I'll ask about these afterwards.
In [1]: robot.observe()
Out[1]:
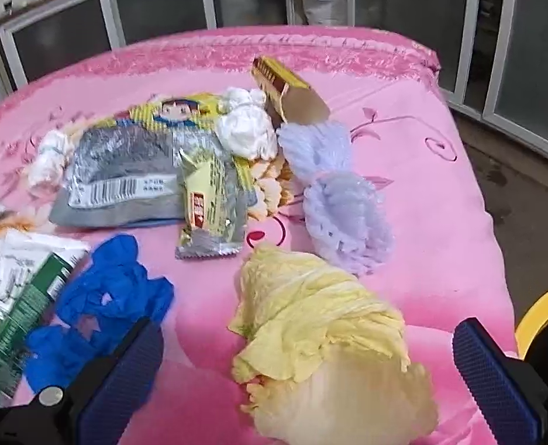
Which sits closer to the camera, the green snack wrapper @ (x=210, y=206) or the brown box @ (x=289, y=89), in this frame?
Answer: green snack wrapper
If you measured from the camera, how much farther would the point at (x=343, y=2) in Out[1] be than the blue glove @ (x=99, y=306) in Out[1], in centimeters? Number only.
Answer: 125.7
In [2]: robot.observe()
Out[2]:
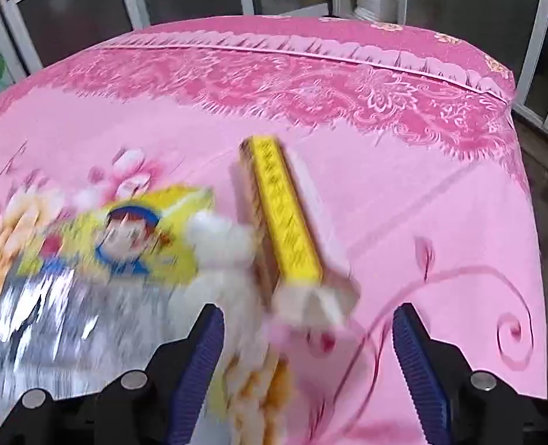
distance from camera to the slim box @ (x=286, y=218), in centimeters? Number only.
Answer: 18.6
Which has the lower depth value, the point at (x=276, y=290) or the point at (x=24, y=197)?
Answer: point at (x=276, y=290)
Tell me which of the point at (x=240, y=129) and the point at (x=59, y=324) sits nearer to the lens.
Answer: point at (x=59, y=324)
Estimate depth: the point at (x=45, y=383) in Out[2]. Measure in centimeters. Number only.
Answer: 17.7
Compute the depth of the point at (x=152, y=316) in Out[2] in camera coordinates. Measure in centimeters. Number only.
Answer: 20.5
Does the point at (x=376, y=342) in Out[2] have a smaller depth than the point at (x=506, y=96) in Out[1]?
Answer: yes
